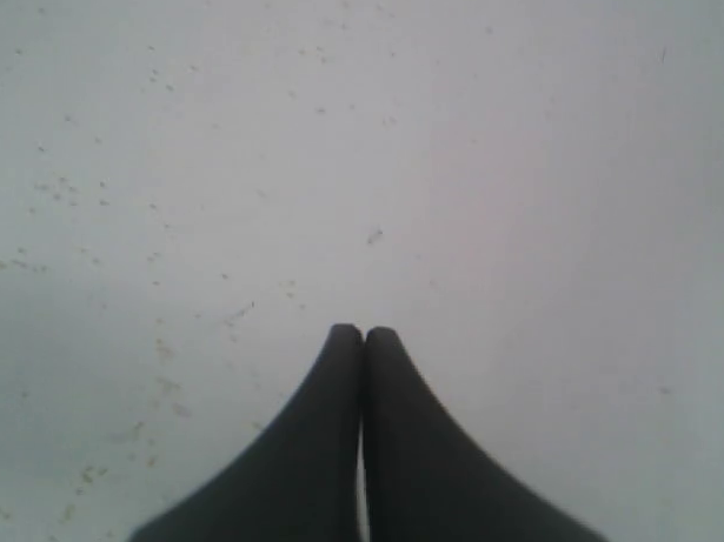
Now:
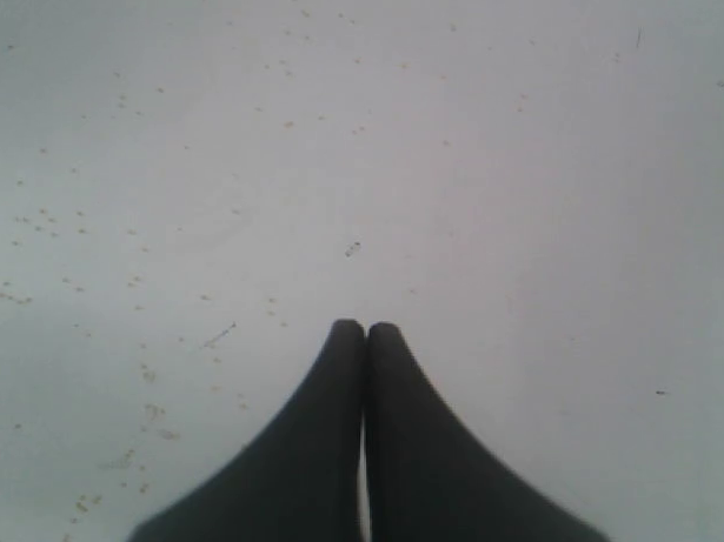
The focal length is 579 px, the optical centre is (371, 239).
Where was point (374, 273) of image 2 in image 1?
[390, 263]
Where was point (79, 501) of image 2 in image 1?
[86, 472]
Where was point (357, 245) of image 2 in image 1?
[379, 233]
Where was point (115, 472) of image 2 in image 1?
[124, 444]
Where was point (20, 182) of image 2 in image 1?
[41, 149]
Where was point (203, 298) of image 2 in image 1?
[220, 276]
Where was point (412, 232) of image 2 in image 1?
[428, 225]
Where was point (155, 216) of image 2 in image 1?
[177, 193]
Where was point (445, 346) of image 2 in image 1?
[454, 337]
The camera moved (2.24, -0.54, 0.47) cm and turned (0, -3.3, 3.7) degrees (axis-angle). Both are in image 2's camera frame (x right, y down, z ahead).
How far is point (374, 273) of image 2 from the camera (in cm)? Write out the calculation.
Match in image 1: (390, 263)
Lens distortion: small
Corrected for the turn = (390, 263) rotated by (0, 3.3, -3.7) degrees = (425, 261)
Shift in x = 425 - 374 = 51 px
Pixels from centre = 425 - 371 = 54 px
Depth = (focal length * move right - pixels from centre * move ahead) / shift = (579 * 2.24 - 54 * 0.47) / 51 = (1296.96 - 25.38) / 51 = 1271.58 / 51 = 24.9 cm
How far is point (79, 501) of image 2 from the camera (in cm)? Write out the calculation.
Match in image 1: (86, 472)
Lens distortion: small
Corrected for the turn = (86, 472) rotated by (0, 3.3, -3.7) degrees = (141, 483)
Shift in x = 141 - 79 = 62 px
Pixels from centre = 141 - 371 = -230 px
Depth = (focal length * move right - pixels from centre * move ahead) / shift = (579 * 2.24 - (-230) * 0.47) / 62 = (1296.96 - (-108.1)) / 62 = 1405.06 / 62 = 22.7 cm
